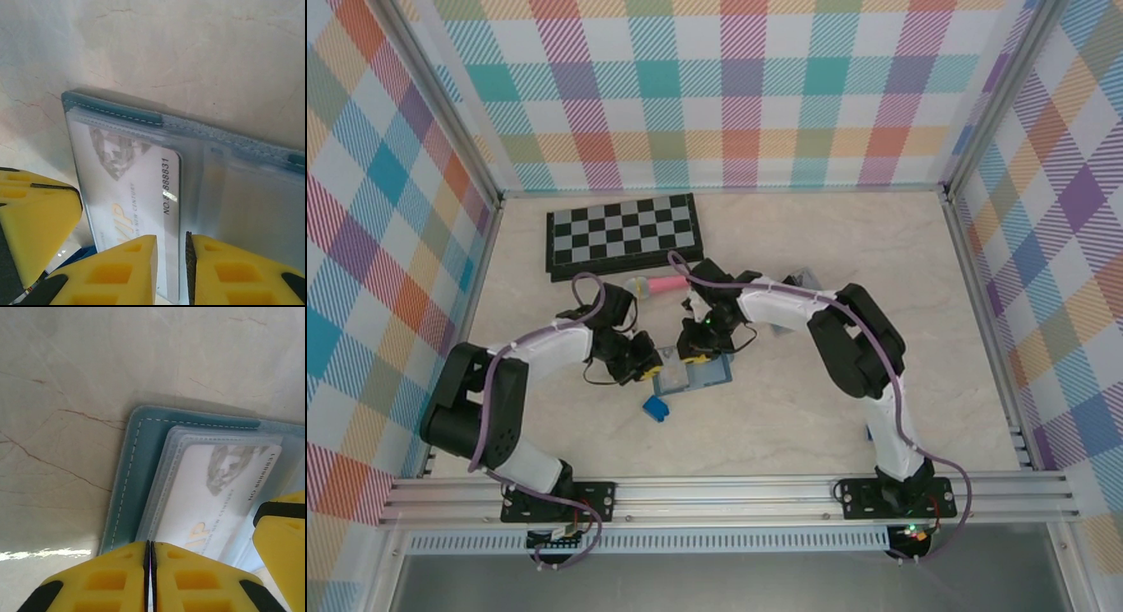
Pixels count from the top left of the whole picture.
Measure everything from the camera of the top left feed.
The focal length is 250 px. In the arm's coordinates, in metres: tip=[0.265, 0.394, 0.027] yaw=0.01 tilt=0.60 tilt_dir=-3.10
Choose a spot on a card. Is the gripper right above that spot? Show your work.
Card: pixel (127, 184)
Going straight down, the gripper lands at: (180, 238)
Offset right in the image: about -0.025 m
Offset up in the image: about 0.016 m
Image right, in the arm's axes = (cos(yaw), sin(yaw)) = (cos(0.01), sin(0.01)) = (1.000, 0.010)
Image up, in the arm's axes = (-sin(yaw), cos(yaw)) = (-0.010, 1.000)
Move = offset right * image right + offset up * image up = -0.025 * (1.000, 0.010) + 0.016 * (-0.010, 1.000) = (-0.025, 0.016) m
New position = tip + move = (0.265, 0.394) + (-0.025, 0.016) = (0.240, 0.410) m
Length of the move = sqrt((-0.025)^2 + 0.016^2) = 0.030 m
Lined up (within 0.02 m)? 0.030 >= 0.02, so no
